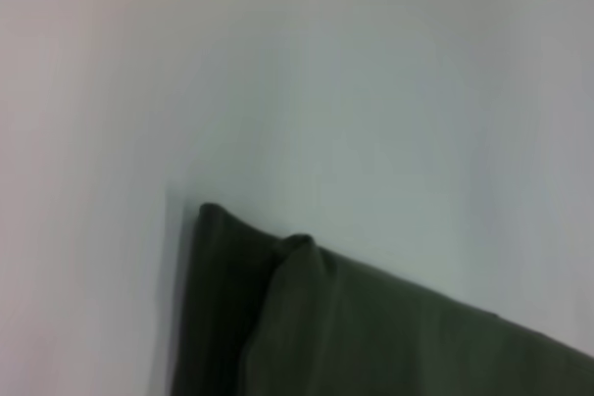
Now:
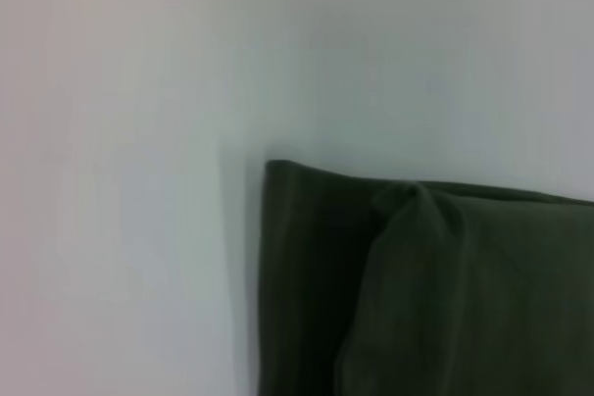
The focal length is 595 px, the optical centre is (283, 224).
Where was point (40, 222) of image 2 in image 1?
[36, 213]
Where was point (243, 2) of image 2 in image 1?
[197, 93]
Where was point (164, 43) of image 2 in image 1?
[140, 108]
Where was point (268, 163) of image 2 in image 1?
[203, 205]
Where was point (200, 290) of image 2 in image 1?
[142, 290]
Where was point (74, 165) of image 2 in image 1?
[66, 178]
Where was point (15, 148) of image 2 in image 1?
[26, 157]
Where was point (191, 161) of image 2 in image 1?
[148, 194]
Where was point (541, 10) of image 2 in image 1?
[395, 146]
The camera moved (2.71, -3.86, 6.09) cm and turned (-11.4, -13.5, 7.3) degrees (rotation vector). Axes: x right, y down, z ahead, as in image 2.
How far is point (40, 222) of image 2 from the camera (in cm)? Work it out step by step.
Same point in image 1: (36, 213)
Lens distortion: small
With the camera's turn undone = (36, 213) rotated by (11.4, 13.5, -7.3) degrees = (179, 119)
Shift in x = 179 − 40 = 139 px
Pixels from centre = 179 − 283 = -104 px
Depth = (focal length × move right − pixels from centre × move ahead) / shift = (595 × 2.71 − (-104) × 6.09) / 139 = (1612.45 − (-633.36)) / 139 = 2245.81 / 139 = 16.2 cm
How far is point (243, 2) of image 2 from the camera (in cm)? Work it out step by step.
Same point in image 1: (197, 93)
Lens distortion: small
With the camera's turn undone = (197, 93) rotated by (11.4, 13.5, -7.3) degrees = (312, -33)
Shift in x = 312 − 243 = 69 px
Pixels from centre = 312 − 283 = 29 px
Depth = (focal length × move right − pixels from centre × move ahead) / shift = (595 × 2.71 − 29 × 6.09) / 69 = (1612.45 − 176.61) / 69 = 1435.84 / 69 = 20.8 cm
